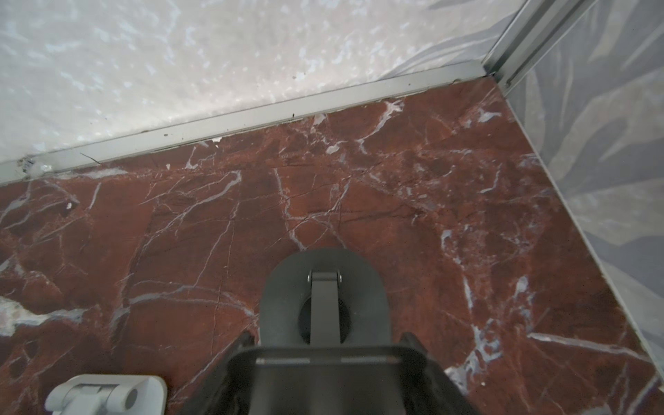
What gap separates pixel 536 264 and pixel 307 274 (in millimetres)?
179

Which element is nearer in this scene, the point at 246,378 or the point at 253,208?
the point at 246,378

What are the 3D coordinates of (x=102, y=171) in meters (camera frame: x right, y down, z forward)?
(-0.186, -0.030, 0.198)

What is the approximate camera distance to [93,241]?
0.596 ft

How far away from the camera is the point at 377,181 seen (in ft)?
0.65

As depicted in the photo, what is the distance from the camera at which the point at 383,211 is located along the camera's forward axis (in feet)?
0.63

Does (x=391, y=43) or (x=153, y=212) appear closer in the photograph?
(x=153, y=212)

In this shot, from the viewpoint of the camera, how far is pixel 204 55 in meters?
0.19

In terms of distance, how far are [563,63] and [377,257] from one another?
0.831ft

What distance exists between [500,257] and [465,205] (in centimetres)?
4.5

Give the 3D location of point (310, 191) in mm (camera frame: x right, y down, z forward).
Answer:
(-11, -14, 196)

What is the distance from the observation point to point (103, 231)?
184 mm

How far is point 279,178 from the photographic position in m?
0.20

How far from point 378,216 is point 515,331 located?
124 mm

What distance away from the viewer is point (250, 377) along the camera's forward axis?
0.229 ft

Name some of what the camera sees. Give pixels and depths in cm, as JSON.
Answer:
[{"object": "white stand", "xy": [107, 395], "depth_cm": 13.2}, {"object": "black stand", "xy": [284, 305], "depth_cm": 15.1}]

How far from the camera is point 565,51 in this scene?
219 millimetres
